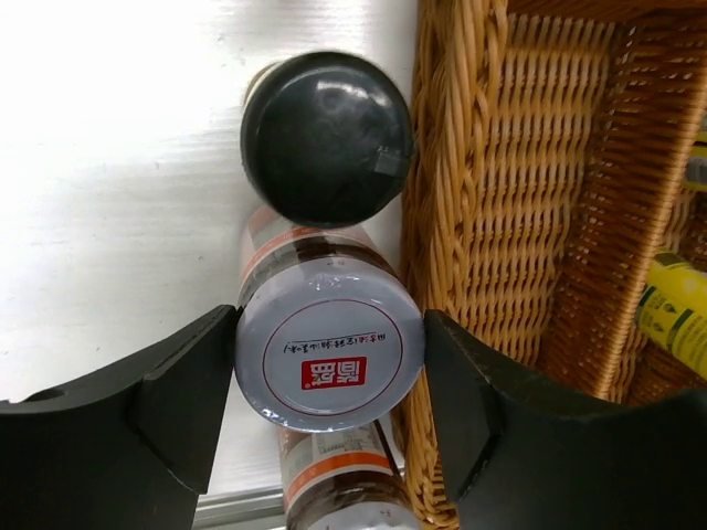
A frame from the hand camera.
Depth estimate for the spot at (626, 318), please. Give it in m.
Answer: 0.204 m, roughly.
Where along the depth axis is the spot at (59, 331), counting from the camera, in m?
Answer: It's 0.208 m away.
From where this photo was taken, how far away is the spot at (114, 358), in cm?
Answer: Depth: 22.0 cm.
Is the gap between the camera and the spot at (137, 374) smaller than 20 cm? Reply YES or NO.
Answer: YES
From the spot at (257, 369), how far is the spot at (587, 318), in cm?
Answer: 18.4 cm or so.
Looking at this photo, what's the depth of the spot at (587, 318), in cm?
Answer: Depth: 22.9 cm.
